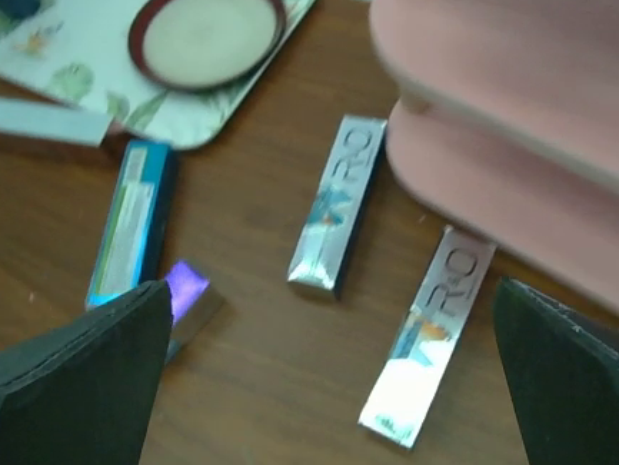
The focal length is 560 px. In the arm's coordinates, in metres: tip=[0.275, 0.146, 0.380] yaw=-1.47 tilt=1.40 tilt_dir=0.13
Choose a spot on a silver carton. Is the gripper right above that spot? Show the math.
Silver carton: at (396, 409)
Spot straight below the gripper: (401, 460)
Gap right in the picture ≈ -0.001 m
Gap up in the picture ≈ 0.032 m
Picture right, in the arm's axes = (cos(yaw), sin(yaw)) = (cos(-1.47), sin(-1.47)) = (0.101, -0.995)
Picture up, in the arm's axes = (-sin(yaw), cos(yaw)) = (0.995, 0.101)
Move = gap right × picture right + gap up × picture up = -0.001 × (0.101, -0.995) + 0.032 × (0.995, 0.101) = (0.032, 0.004) m
Target = tip + move = (0.275, 0.146) + (0.032, 0.004) = (0.307, 0.150) m
Length of the move = √(0.032² + 0.004²) = 0.032 m
Lined up (within 0.02 m)? 0.032 ≥ 0.02, so no
